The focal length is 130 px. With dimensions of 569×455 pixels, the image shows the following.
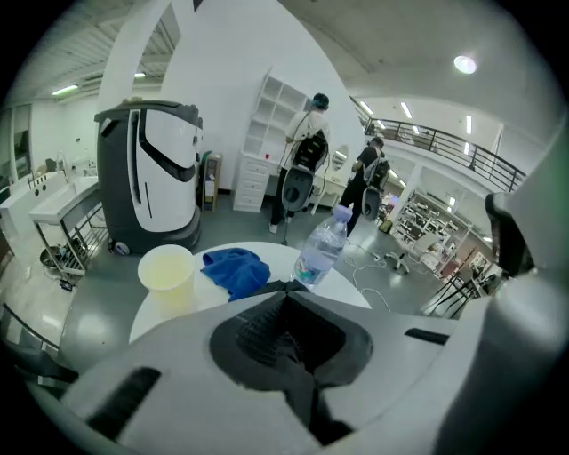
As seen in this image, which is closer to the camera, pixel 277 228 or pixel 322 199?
pixel 277 228

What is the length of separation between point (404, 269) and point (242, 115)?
375.7 centimetres

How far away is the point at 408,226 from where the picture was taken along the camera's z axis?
336.6cm

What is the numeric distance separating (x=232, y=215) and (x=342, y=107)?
116.17 inches

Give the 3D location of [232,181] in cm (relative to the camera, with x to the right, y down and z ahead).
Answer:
(-87.3, -75.0, 209.0)

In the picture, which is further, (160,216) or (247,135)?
(247,135)

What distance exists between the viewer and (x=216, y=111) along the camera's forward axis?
139.8 cm

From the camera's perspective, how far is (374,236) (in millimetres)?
2937

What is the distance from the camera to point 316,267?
0.238 m

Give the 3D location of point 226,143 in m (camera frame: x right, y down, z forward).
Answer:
(-0.869, -1.235, 1.712)

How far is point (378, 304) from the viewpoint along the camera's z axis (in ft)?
3.852

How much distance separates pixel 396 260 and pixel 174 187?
334.9 centimetres

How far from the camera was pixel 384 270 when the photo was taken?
1762 millimetres

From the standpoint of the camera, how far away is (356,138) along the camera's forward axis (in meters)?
2.589

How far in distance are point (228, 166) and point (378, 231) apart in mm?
4091

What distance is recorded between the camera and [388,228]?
144.96 inches

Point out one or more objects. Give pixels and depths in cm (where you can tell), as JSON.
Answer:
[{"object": "blue cloth", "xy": [236, 269], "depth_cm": 24.5}, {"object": "white-and-black machine", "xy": [147, 178]}, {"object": "umbrella", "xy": [267, 286]}, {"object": "clear water bottle", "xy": [322, 249]}]

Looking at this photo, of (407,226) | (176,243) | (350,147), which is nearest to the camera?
(176,243)
